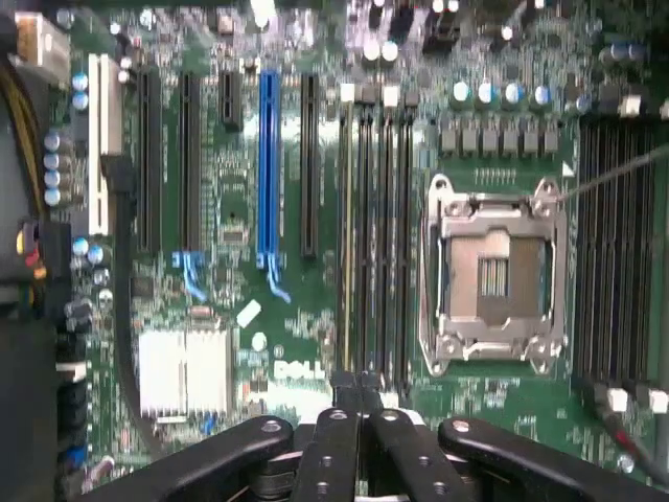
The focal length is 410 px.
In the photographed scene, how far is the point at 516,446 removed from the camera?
9.2 cm

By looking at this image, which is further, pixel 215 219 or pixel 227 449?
pixel 215 219

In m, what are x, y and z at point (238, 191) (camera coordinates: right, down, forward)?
(-0.049, -0.033, 0.213)

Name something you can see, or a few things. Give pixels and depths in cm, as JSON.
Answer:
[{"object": "ram", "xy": [364, 314], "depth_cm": 21.2}]

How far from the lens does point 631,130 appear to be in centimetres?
20.8

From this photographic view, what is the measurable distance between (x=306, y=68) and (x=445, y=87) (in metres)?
0.073

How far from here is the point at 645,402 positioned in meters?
0.206

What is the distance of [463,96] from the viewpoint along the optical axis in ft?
0.677

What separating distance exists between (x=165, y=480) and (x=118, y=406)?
166mm

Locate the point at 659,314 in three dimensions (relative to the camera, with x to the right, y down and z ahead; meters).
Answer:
(0.172, 0.031, 0.215)

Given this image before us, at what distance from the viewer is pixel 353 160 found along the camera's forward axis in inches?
8.30

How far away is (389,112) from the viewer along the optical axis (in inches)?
7.89

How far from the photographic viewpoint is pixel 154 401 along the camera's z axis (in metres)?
0.209

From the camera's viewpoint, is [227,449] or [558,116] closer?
[227,449]

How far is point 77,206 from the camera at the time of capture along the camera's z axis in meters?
0.213

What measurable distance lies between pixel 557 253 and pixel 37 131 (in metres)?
0.270

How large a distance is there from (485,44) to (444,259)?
114 millimetres
